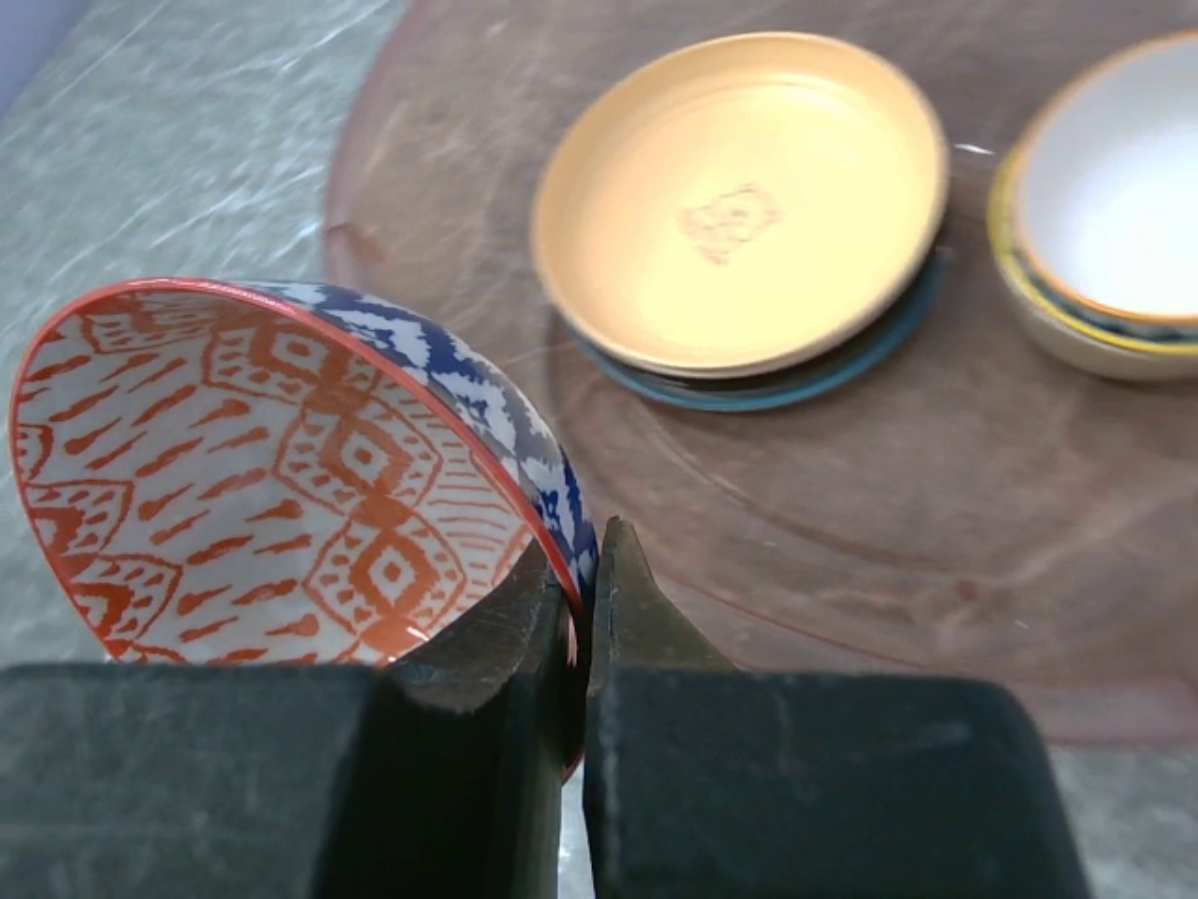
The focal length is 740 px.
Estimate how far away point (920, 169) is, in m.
0.34
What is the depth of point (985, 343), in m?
0.36
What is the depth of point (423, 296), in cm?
47.1
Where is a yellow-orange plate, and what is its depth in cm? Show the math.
Location: (742, 201)
Edges: (541, 272), (943, 138)
Size in pixels = sqrt((943 - 541)^2 + (272 - 138)^2) = 424 px
Physical size ≈ 19.8 cm
Depth = focal length * physical size / size in pixels = 740 * 19.8 / 424 = 34.6 cm
